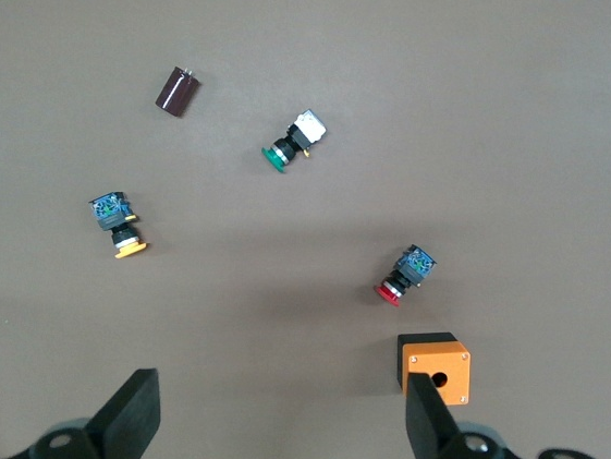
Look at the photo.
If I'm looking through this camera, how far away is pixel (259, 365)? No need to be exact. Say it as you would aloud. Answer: Five hundred eighty-two millimetres.
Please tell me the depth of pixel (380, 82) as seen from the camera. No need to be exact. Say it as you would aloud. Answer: Five hundred nineteen millimetres.
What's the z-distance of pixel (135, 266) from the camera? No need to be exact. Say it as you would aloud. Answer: Five hundred fifty-seven millimetres.
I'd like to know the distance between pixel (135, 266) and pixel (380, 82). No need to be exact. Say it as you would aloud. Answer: Three hundred ninety-four millimetres.
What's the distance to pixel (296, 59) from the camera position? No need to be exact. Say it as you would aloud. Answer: Five hundred thirteen millimetres.
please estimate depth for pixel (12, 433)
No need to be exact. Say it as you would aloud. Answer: Five hundred ninety-five millimetres.
